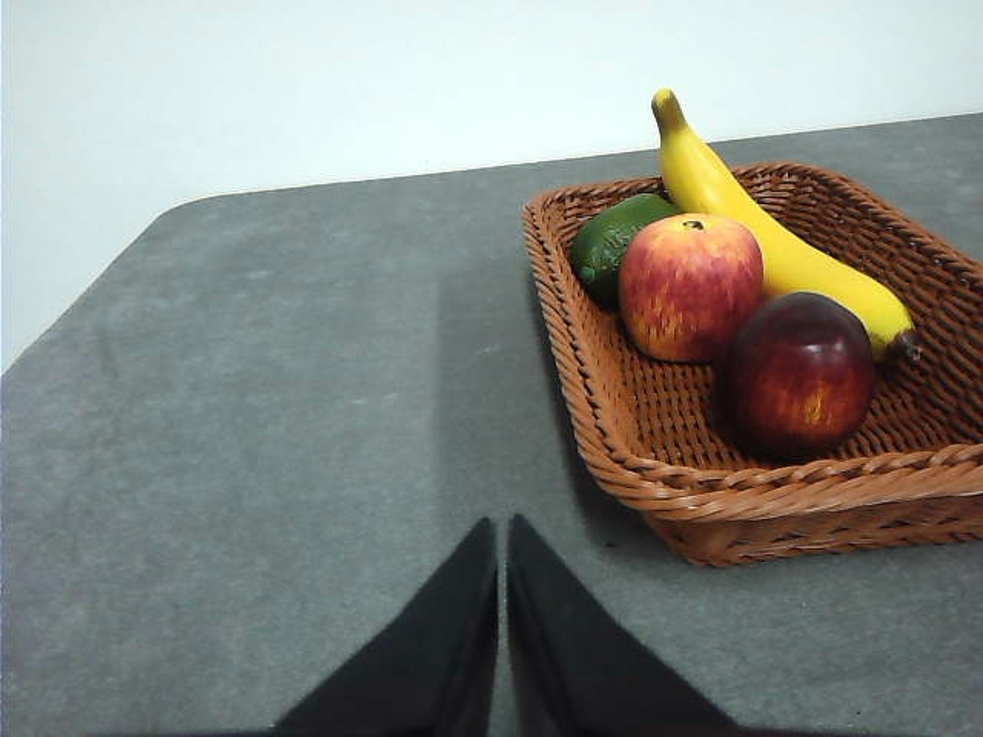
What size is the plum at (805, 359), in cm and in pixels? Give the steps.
Physical size ≈ 6.7 cm
Edge pixels: (759, 453), (835, 302)
Size in the image = √((835 − 759)² + (453 − 302)²) = 169 px
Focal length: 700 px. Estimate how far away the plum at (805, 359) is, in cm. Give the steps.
Depth = focal length × physical size / size in the image = 700 × 6.7 / 169 = 27.8 cm
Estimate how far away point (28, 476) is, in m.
0.342
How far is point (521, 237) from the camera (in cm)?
55.2
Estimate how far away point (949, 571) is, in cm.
25.0
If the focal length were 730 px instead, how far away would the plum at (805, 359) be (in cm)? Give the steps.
Depth = focal length × physical size / size in the image = 730 × 6.7 / 169 = 28.9 cm
